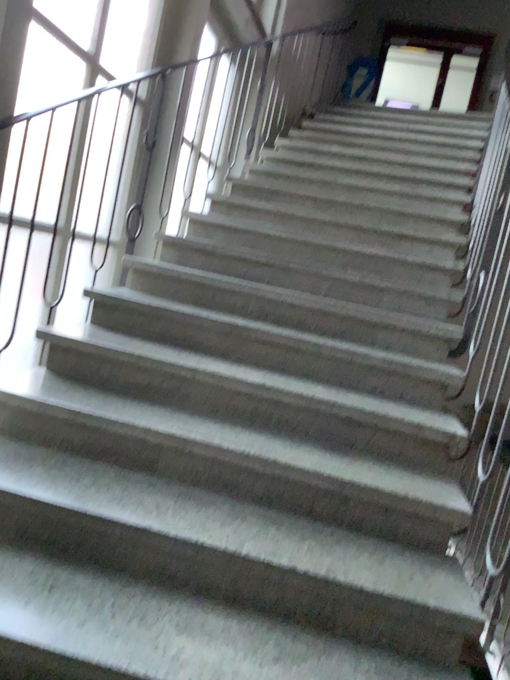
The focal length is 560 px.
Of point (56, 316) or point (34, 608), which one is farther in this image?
point (56, 316)

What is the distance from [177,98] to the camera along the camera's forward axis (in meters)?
3.08

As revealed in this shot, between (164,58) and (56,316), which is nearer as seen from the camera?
(56,316)

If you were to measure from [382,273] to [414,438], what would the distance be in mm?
1207

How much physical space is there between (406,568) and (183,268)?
69.7 inches

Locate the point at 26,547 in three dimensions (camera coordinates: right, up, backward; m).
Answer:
(-0.63, -0.59, -1.55)

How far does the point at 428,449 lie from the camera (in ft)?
6.48

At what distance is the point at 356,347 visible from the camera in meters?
2.38

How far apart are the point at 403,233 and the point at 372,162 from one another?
1240mm

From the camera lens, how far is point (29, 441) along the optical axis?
73.4 inches

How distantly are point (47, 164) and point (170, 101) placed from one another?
0.96 m

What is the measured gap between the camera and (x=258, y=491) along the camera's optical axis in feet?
5.76

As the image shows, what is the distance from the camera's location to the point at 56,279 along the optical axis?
2355 millimetres

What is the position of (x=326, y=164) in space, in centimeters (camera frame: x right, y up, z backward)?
(56, 129, -434)

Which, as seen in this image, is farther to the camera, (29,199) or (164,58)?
(164,58)

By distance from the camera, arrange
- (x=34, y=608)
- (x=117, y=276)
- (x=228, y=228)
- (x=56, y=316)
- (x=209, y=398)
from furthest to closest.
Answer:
(x=228, y=228), (x=117, y=276), (x=56, y=316), (x=209, y=398), (x=34, y=608)

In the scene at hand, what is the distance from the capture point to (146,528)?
1.49m

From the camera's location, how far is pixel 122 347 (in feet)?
7.05

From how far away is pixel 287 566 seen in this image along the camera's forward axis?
1.43 meters

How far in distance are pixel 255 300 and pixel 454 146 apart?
2795 millimetres

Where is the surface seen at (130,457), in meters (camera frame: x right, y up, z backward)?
(-0.40, -0.40, -1.81)

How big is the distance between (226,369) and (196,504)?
1.95ft

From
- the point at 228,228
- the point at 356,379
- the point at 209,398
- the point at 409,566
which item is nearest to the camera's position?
the point at 409,566
